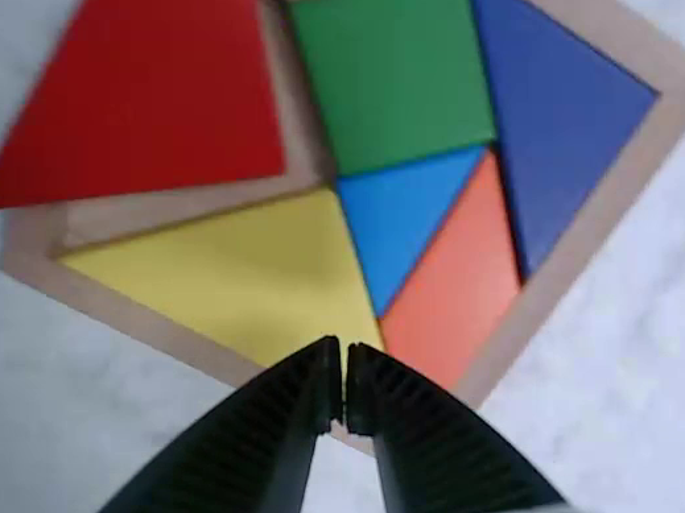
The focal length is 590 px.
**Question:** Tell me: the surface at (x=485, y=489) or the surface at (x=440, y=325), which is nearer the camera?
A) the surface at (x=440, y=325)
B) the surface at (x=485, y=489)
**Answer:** B

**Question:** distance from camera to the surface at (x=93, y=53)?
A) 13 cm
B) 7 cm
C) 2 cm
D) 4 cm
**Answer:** A

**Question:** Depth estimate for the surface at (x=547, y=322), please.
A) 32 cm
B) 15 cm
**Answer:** B

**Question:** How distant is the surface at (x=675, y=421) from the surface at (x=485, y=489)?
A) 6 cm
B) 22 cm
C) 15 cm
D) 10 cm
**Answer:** D

